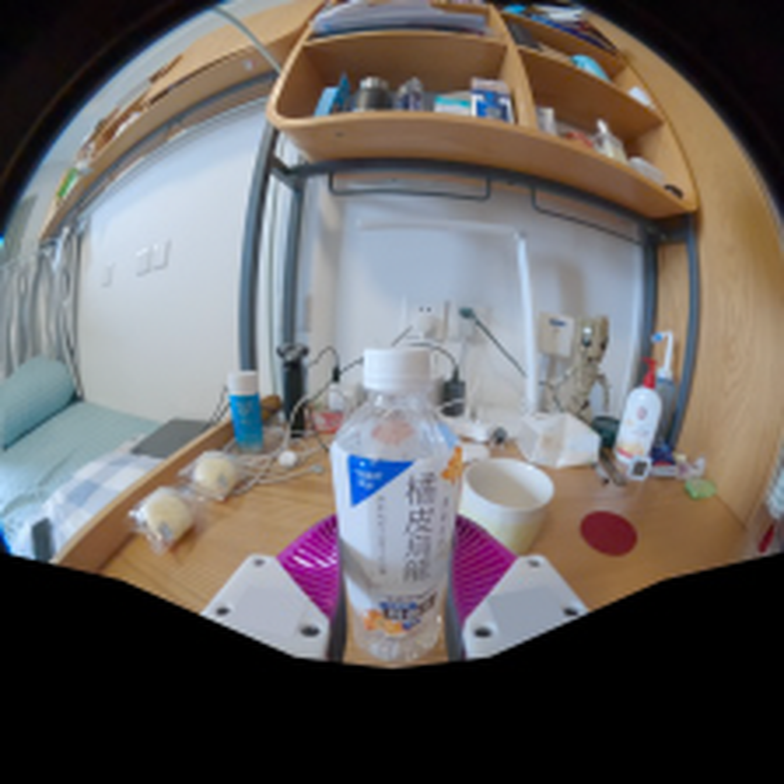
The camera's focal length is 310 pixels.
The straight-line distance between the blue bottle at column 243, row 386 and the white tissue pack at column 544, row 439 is 44 centimetres.
